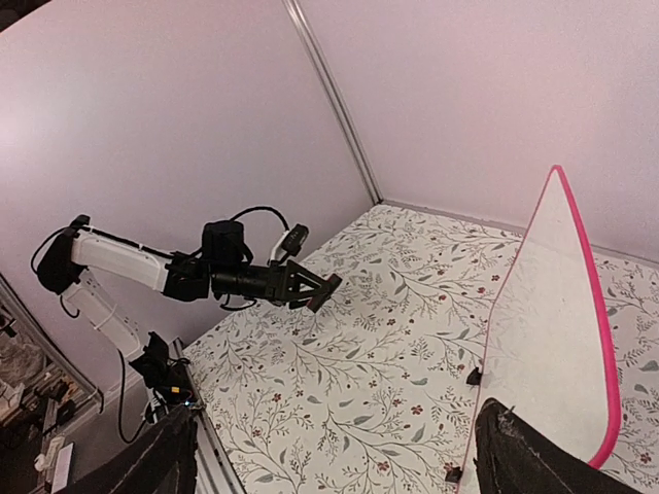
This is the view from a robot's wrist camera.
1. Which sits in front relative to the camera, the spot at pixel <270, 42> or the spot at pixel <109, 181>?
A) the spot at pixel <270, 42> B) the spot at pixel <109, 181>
B)
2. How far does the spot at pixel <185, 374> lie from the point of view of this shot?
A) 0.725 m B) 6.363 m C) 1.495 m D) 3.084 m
A)
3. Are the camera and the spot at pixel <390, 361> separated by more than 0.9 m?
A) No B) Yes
A)
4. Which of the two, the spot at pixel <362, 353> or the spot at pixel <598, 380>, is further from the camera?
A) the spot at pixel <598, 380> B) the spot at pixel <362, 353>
B)
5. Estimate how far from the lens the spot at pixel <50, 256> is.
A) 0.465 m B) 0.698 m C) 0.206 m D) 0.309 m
A)
